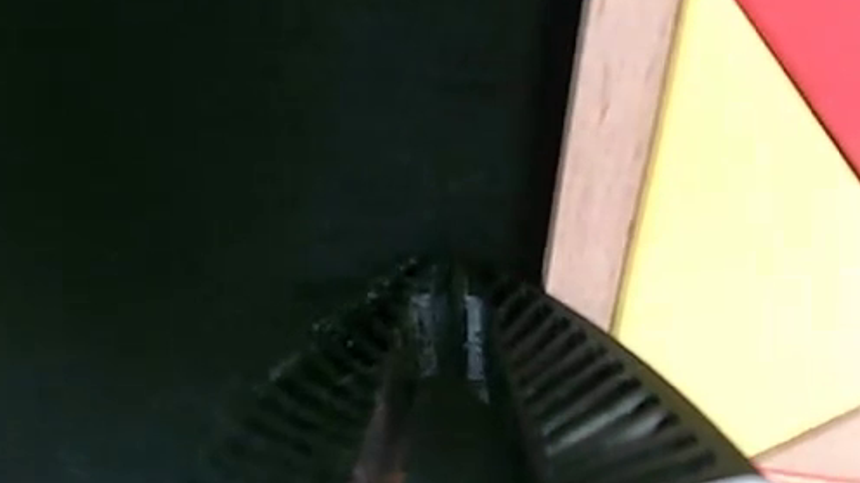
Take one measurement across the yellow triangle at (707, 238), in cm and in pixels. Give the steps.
Physical span ≈ 3.8 cm
Endpoints: (618, 300), (838, 149)
Span in the image = √((838 - 618)² + (300 - 149)²) = 267 px
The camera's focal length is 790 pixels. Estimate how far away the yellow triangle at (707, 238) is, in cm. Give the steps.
Distance = focal length × physical span / span in the image = 790 × 3.8 / 267 = 11.2 cm
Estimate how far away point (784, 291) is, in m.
0.12
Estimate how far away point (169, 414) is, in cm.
13.8
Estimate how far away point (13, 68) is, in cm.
10.9
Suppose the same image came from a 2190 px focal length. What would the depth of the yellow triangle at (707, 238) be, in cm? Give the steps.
Distance = focal length × physical span / span in the image = 2190 × 3.8 / 267 = 31.2 cm
